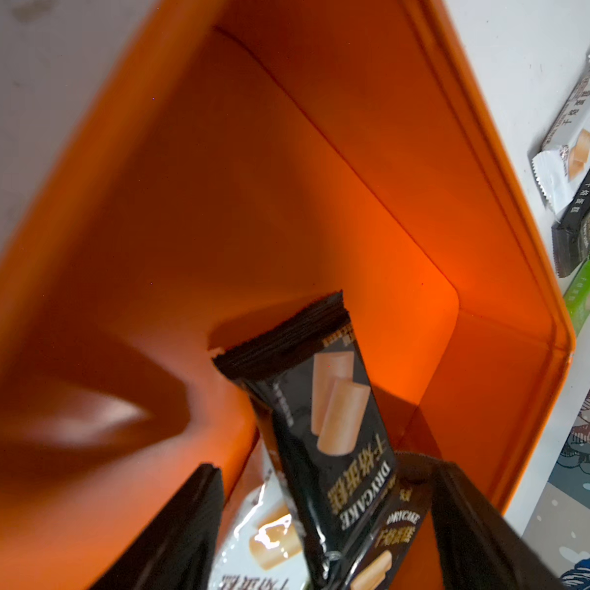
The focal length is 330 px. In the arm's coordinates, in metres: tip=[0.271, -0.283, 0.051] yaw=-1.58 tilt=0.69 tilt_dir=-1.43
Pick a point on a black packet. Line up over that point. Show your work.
Black packet: pixel (299, 369)
Going straight down, the gripper lands at: (311, 455)
Gap right in the picture ≈ 0.005 m (measured in the arm's xy plane; from this camera angle, the point appears left of the landing spot)
Gap up in the picture ≈ 0.022 m
Picture right, in the arm's axes = (cos(yaw), sin(yaw)) = (cos(-1.58), sin(-1.58)) = (-0.009, -1.000)
Picture up, in the arm's axes = (-sin(yaw), cos(yaw)) = (1.000, -0.009)
Move = gap right * picture right + gap up * picture up = 0.005 * (-0.009, -1.000) + 0.022 * (1.000, -0.009) = (0.022, -0.005) m
Goal = tip + move = (0.271, -0.283) + (0.022, -0.005) = (0.293, -0.288) m
Length of the move = sqrt(0.022^2 + (-0.005)^2) = 0.023 m
Lined up before the move (within 0.02 m)? 0.023 >= 0.02, so no
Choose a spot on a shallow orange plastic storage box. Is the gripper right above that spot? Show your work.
Shallow orange plastic storage box: pixel (282, 162)
Going straight down, the gripper lands at: (311, 455)
Gap right in the picture ≈ 0.013 m (measured in the arm's xy plane; from this camera angle, the point appears left of the landing spot)
Gap up in the picture ≈ 0.078 m
Picture right, in the arm's axes = (cos(yaw), sin(yaw)) = (cos(-1.58), sin(-1.58)) = (-0.009, -1.000)
Picture up, in the arm's axes = (-sin(yaw), cos(yaw)) = (1.000, -0.009)
Move = gap right * picture right + gap up * picture up = 0.013 * (-0.009, -1.000) + 0.078 * (1.000, -0.009) = (0.078, -0.014) m
Goal = tip + move = (0.271, -0.283) + (0.078, -0.014) = (0.349, -0.297) m
Length of the move = sqrt(0.078^2 + (-0.014)^2) = 0.079 m
Lined up (within 0.02 m)? 0.079 >= 0.02, so no
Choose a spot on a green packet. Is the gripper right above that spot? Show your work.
Green packet: pixel (581, 296)
Going straight down, the gripper lands at: (311, 455)
Gap right in the picture ≈ 0.311 m
Gap up in the picture ≈ -0.035 m (measured in the arm's xy plane; from this camera angle, the point appears above the landing spot)
Picture right, in the arm's axes = (cos(yaw), sin(yaw)) = (cos(-1.58), sin(-1.58)) = (-0.009, -1.000)
Picture up, in the arm's axes = (-sin(yaw), cos(yaw)) = (1.000, -0.009)
Move = gap right * picture right + gap up * picture up = 0.311 * (-0.009, -1.000) + (-0.035) * (1.000, -0.009) = (-0.038, -0.311) m
Goal = tip + move = (0.271, -0.283) + (-0.038, -0.311) = (0.233, -0.594) m
Length of the move = sqrt((-0.038)^2 + (-0.311)^2) = 0.313 m
Lined up (within 0.02 m)? 0.313 >= 0.02, so no
